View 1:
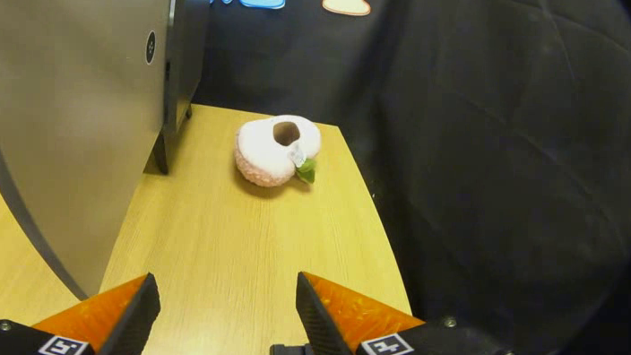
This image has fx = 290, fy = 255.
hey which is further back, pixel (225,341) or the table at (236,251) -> table at (236,251)
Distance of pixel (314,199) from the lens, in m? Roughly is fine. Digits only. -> 0.54
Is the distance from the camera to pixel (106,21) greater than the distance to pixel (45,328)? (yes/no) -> yes
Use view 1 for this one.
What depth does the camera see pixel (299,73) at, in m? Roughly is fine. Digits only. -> 0.86
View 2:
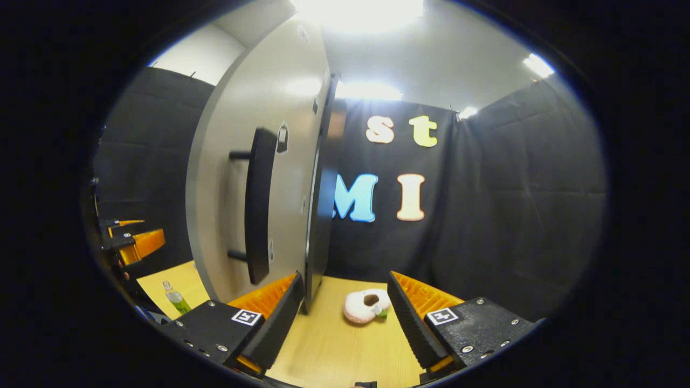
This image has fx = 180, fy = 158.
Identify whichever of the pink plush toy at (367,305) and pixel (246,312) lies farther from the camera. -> pink plush toy at (367,305)
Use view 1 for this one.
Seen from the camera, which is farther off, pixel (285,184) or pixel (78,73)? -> pixel (285,184)
